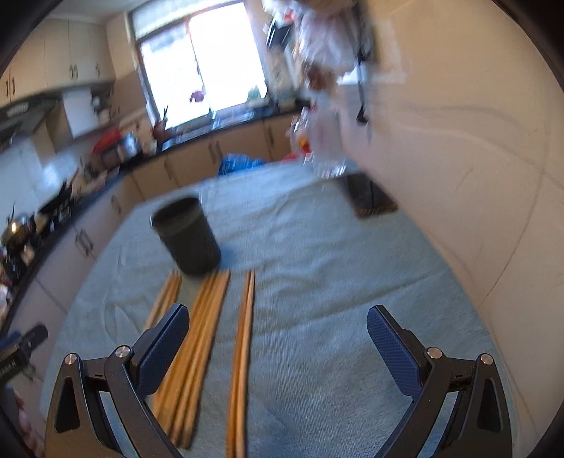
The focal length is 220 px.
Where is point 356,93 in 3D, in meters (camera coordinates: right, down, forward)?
(0.265, -0.506, 0.566)

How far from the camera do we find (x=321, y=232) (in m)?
0.33

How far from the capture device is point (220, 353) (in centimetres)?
20.8

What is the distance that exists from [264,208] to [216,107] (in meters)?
1.82

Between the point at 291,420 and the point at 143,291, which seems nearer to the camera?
the point at 291,420

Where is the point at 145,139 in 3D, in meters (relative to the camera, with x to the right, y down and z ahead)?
(-1.290, -1.018, 1.645)

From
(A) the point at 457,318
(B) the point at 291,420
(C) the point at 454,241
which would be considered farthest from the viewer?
(C) the point at 454,241

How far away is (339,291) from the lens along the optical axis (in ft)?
0.79

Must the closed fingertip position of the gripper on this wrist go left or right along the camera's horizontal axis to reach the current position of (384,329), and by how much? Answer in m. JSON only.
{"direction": "right", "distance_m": 0.048}

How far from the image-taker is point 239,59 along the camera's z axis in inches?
55.65

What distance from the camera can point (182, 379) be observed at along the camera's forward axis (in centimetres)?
18.2

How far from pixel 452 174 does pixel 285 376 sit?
0.43 meters

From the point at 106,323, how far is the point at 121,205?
132.1 centimetres

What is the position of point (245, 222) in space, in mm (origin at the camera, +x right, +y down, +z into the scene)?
(-61, -40, 398)

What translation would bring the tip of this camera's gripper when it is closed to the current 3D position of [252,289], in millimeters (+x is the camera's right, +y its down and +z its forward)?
(-33, 22, 142)

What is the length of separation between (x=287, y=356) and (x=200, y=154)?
59.01 inches

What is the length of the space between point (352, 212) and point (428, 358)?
0.32m

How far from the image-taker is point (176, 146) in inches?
51.63

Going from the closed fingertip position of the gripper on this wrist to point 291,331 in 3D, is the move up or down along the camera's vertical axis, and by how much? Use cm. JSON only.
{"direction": "down", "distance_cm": 5.7}

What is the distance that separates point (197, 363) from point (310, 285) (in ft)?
0.53

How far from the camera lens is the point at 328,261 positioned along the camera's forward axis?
281mm

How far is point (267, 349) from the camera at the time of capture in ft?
0.67

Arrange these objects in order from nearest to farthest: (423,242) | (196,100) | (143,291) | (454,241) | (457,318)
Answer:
(457,318) → (423,242) → (143,291) → (454,241) → (196,100)

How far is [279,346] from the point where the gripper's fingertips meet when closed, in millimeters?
102

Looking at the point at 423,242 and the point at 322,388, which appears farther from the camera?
the point at 423,242

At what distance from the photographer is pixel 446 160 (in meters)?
0.30

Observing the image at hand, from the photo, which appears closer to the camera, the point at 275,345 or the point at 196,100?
the point at 275,345
